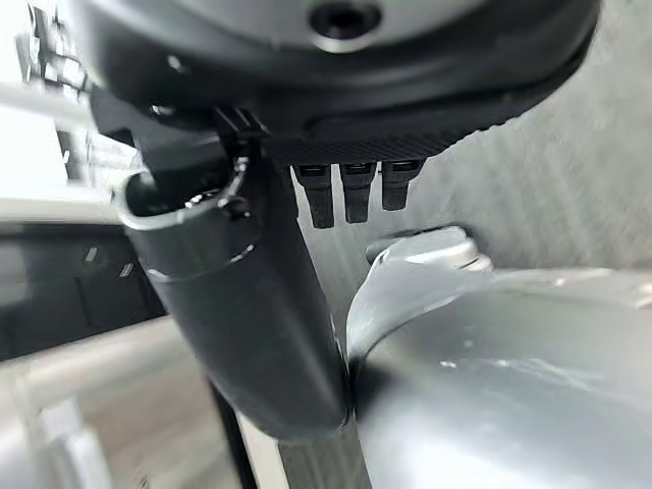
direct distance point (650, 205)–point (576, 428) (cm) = 64.7
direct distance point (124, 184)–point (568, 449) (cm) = 10.9
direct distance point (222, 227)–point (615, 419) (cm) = 9.4
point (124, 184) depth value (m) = 0.061
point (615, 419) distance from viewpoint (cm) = 6.7
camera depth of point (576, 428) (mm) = 70
